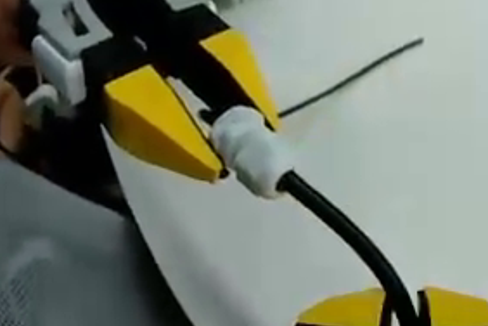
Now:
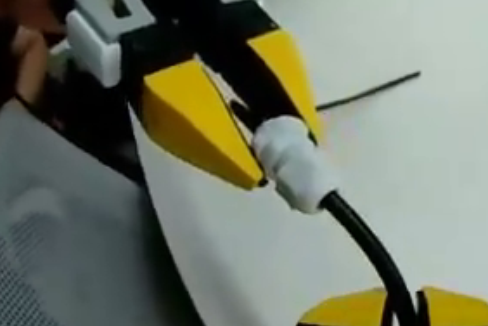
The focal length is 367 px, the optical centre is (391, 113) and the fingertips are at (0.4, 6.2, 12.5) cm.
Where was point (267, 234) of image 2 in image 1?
[254, 239]
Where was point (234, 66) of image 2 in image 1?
[190, 68]
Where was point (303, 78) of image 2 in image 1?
[257, 72]
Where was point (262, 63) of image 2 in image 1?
[215, 60]
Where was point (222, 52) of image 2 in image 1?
[177, 57]
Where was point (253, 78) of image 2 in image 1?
[208, 76]
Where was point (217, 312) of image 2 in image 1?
[210, 319]
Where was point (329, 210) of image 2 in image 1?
[293, 194]
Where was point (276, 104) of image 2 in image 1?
[230, 97]
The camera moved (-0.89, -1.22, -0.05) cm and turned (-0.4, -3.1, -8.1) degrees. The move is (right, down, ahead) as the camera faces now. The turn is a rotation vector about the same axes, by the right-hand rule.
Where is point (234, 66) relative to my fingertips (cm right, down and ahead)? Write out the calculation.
In image 1: (190, 68)
Lens distortion: too large to triangulate
Depth ≈ 13.7 cm
Right of the camera ≈ -6.3 cm
Down from the camera ≈ -1.9 cm
Offset = (right, down, depth) - fingertips = (-6.3, -1.9, 13.7) - (0.4, 6.2, 12.5) = (-6.7, -8.1, 1.2) cm
Would the fingertips close on that exact spot? no
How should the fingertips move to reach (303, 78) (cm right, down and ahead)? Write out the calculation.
In image 1: (257, 72)
Lens distortion: too large to triangulate
Depth ≈ 13.9 cm
Right of the camera = (x - centre x) * depth / focal length = (303 - 391) * 13.9 / 367 = -3.3 cm
Down from the camera = (y - centre y) * depth / focal length = (78 - 113) * 13.9 / 367 = -1.3 cm
Offset = (right, down, depth) - fingertips = (-3.3, -1.3, 13.9) - (0.4, 6.2, 12.5) = (-3.7, -7.5, 1.4) cm
Would the fingertips close on that exact spot? no
